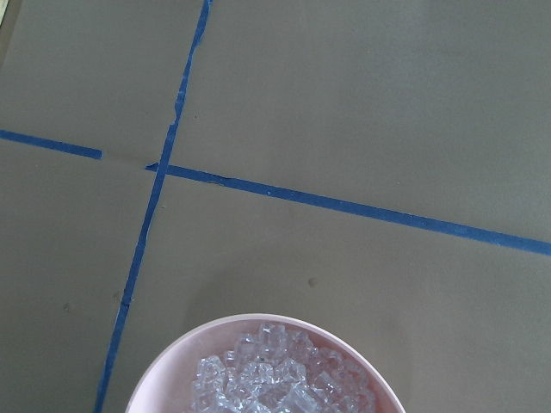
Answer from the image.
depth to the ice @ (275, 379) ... 31 centimeters
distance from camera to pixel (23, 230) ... 43 centimeters
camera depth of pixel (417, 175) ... 35 centimeters
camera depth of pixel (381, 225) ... 35 centimeters
